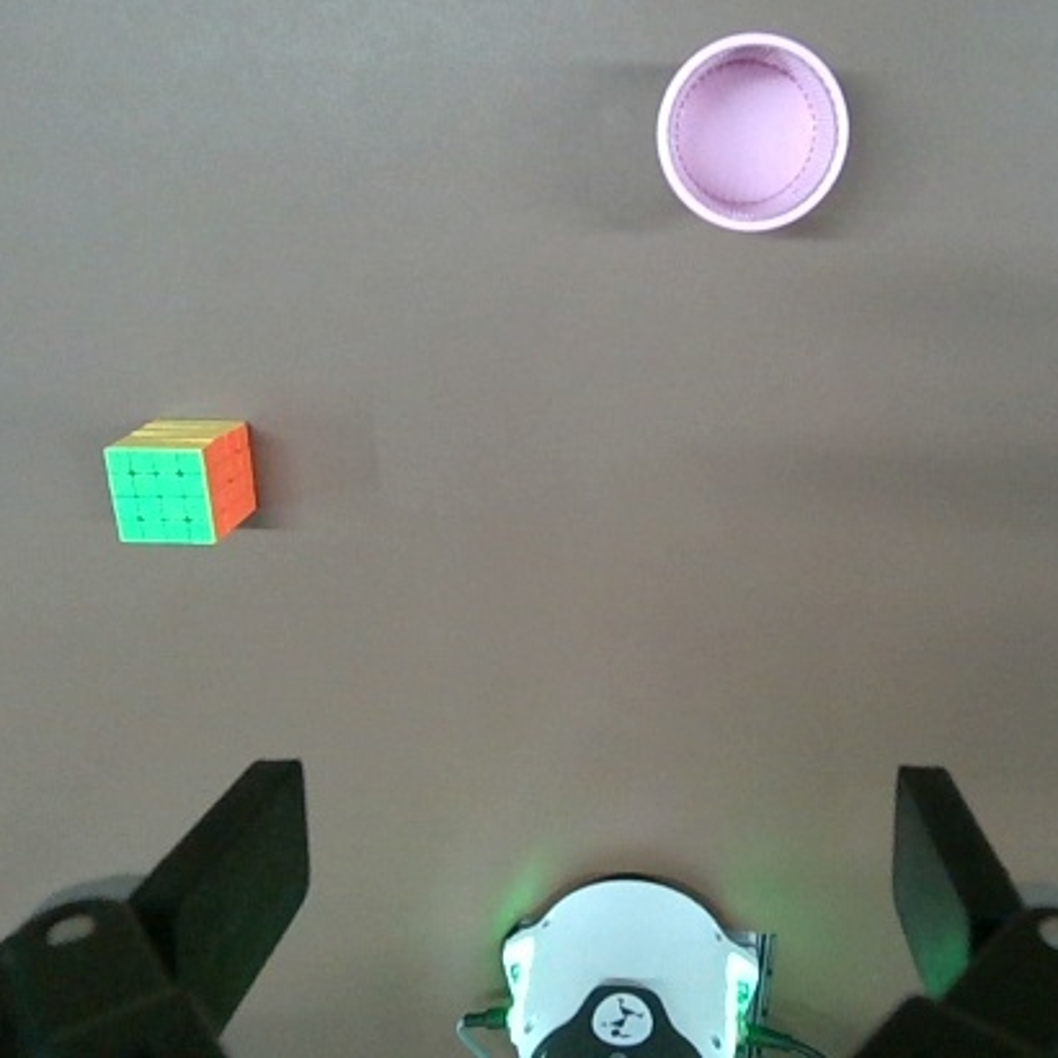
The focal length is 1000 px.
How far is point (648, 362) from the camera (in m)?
0.607
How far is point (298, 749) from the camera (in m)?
0.701
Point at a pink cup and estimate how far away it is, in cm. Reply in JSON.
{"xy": [754, 122], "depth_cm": 55.7}
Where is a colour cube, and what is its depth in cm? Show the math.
Pixel: (181, 476)
Edges: (179, 421), (179, 543)
Apparent span = 543 − 421 = 122 px
True span ≈ 7.5 cm
Depth = focal length × true span ÷ apparent span = 1000 × 7.5 ÷ 122 = 61.5 cm
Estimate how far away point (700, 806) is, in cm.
70.1
